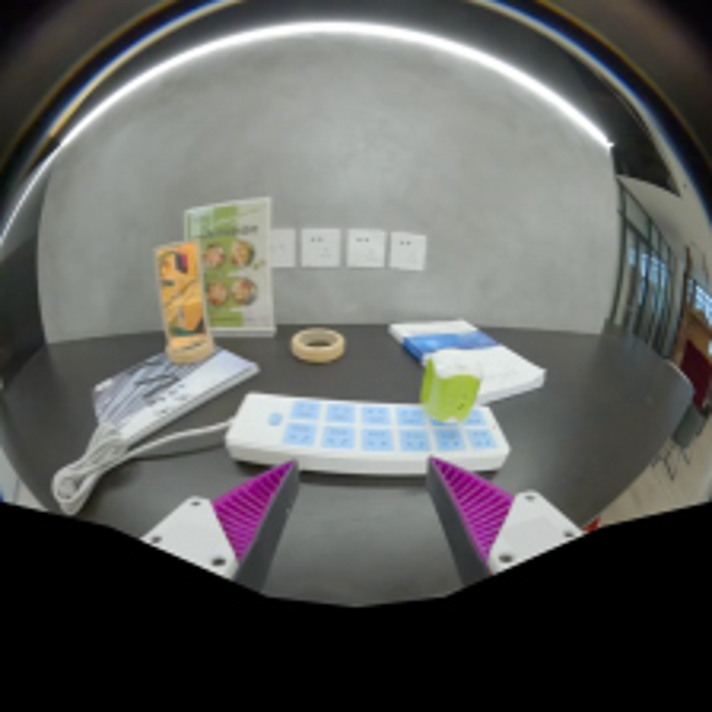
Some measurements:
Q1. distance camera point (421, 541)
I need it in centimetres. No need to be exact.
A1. I'd estimate 21 centimetres.

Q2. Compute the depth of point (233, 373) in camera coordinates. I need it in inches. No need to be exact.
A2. About 17 inches from the camera.

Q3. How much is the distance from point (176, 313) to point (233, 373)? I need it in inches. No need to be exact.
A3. Around 6 inches, point to point.

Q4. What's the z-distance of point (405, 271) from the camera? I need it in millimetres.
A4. Approximately 609 millimetres.

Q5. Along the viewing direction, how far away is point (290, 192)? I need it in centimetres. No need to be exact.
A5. 50 centimetres or so.

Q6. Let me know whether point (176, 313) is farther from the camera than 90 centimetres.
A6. No.

